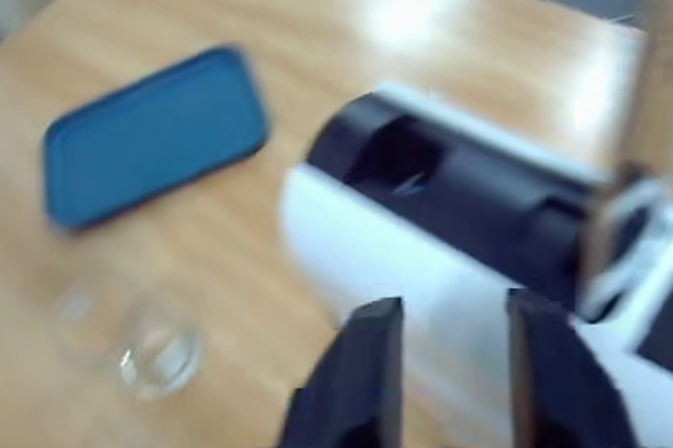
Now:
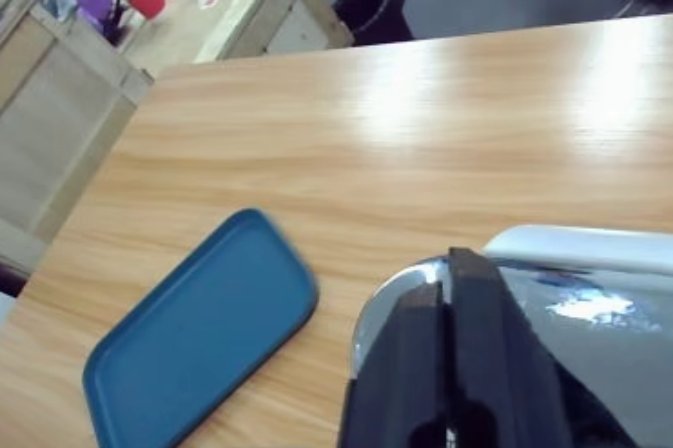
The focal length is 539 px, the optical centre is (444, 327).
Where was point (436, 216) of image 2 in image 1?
hidden
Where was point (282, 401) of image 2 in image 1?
[215, 208]
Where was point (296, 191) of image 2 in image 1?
[279, 48]
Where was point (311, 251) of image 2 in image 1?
[275, 101]
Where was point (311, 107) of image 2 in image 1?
out of view
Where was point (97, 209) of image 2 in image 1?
out of view
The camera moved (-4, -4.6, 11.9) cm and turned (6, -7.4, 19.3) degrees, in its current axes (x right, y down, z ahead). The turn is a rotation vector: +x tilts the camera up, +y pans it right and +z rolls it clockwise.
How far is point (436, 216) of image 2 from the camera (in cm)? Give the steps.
In image 1: hidden, so can't triangulate
Depth by eye ≈ 40.4 cm
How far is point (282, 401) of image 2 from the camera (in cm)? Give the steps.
In image 1: (215, 208)
Lens distortion: small
Without the rotation = (215, 208) rotated by (-6, 7.4, -19.3) degrees = (279, 335)
Disparity in y = 335 − 401 = -66 px
Pixels from centre = 335 − 327 = 8 px
Depth = (focal length × move down − pixels from centre × move ahead) / disparity = (539 × (-4.6) − 8 × 11.9) / (-66) = (-2479.4 − 95.2) / (-66) = -2574.6 / (-66) = 39.0 cm
